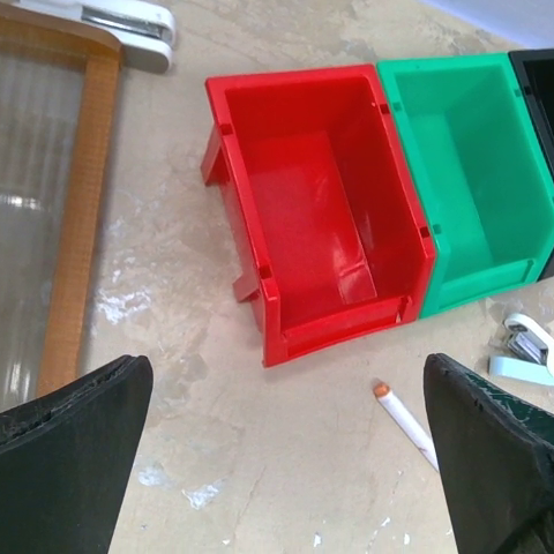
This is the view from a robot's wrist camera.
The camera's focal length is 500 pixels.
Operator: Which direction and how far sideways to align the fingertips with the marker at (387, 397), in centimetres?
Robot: right: 6.6 centimetres
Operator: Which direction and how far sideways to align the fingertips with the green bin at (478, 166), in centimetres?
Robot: right: 15.2 centimetres
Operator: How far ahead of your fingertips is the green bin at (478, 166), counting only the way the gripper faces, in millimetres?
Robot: 279 millimetres
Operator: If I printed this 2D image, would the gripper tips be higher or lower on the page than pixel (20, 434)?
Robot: higher
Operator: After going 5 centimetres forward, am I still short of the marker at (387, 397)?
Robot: yes
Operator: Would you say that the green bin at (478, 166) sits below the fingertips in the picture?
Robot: no
